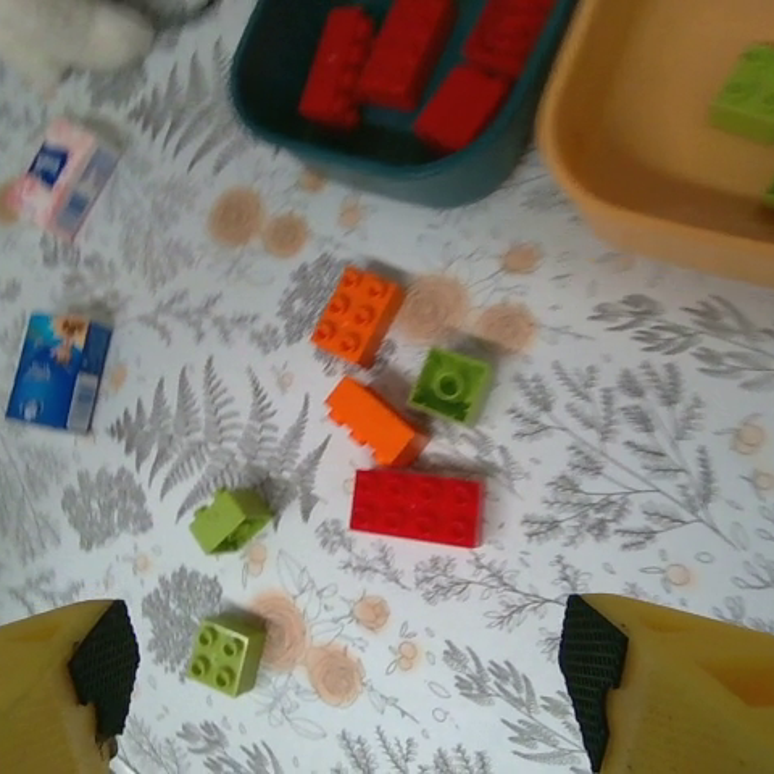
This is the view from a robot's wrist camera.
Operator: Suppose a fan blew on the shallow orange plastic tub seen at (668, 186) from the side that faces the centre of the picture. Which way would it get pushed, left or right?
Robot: right
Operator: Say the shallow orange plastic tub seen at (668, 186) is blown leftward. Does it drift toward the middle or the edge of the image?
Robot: the middle
